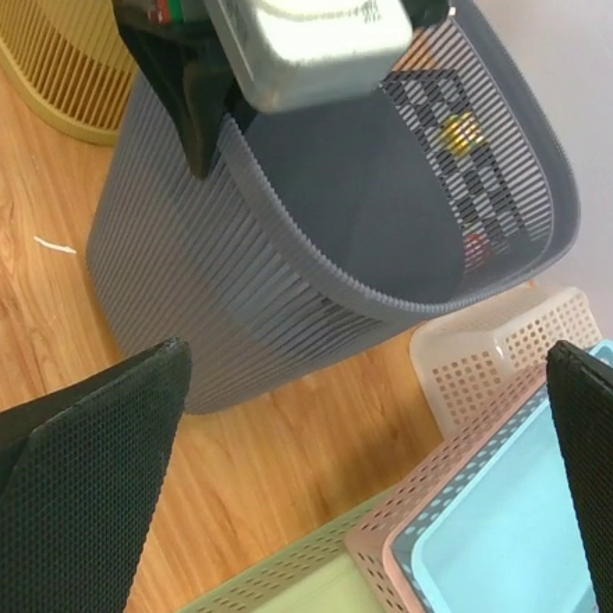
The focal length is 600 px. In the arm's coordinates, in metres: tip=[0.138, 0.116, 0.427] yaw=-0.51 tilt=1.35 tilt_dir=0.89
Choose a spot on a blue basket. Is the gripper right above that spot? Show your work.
Blue basket: pixel (488, 551)
Spot straight below the gripper: (58, 480)
Gap right in the image ≈ 0.327 m
Gap up in the image ≈ -0.048 m
Image right, in the arm's axes = (cos(yaw), sin(yaw)) = (cos(-0.51), sin(-0.51)) = (0.873, -0.488)
Image up, in the arm's axes = (-sin(yaw), cos(yaw)) = (0.488, 0.873)
Move = gap right * image right + gap up * image up = 0.327 * (0.873, -0.488) + (-0.048) * (0.488, 0.873) = (0.262, -0.201) m
Goal = tip + move = (0.138, 0.116) + (0.262, -0.201) = (0.400, -0.085) m
Length of the move = sqrt(0.262^2 + (-0.201)^2) = 0.330 m
Lined up (within 0.02 m)? 0.330 >= 0.02, so no
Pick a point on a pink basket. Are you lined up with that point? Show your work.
Pink basket: pixel (381, 525)
Spot straight below the gripper: (58, 480)
Gap right in the image ≈ 0.209 m
Gap up in the image ≈ -0.030 m
Image right, in the arm's axes = (cos(yaw), sin(yaw)) = (cos(-0.51), sin(-0.51)) = (0.873, -0.488)
Image up, in the arm's axes = (-sin(yaw), cos(yaw)) = (0.488, 0.873)
Move = gap right * image right + gap up * image up = 0.209 * (0.873, -0.488) + (-0.030) * (0.488, 0.873) = (0.168, -0.128) m
Goal = tip + move = (0.138, 0.116) + (0.168, -0.128) = (0.306, -0.012) m
Length of the move = sqrt(0.168^2 + (-0.128)^2) = 0.211 m
Lined up (within 0.02 m)? 0.211 >= 0.02, so no
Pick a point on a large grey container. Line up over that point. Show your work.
Large grey container: pixel (237, 250)
Spot straight below the gripper: (58, 480)
Gap right in the image ≈ 0.015 m
Gap up in the image ≈ 0.088 m
Image right, in the arm's axes = (cos(yaw), sin(yaw)) = (cos(-0.51), sin(-0.51)) = (0.873, -0.488)
Image up, in the arm's axes = (-sin(yaw), cos(yaw)) = (0.488, 0.873)
Move = gap right * image right + gap up * image up = 0.015 * (0.873, -0.488) + 0.088 * (0.488, 0.873) = (0.056, 0.070) m
Goal = tip + move = (0.138, 0.116) + (0.056, 0.070) = (0.194, 0.186) m
Length of the move = sqrt(0.056^2 + 0.070^2) = 0.090 m
Lined up before moving (within 0.02 m)? 0.090 >= 0.02, so no
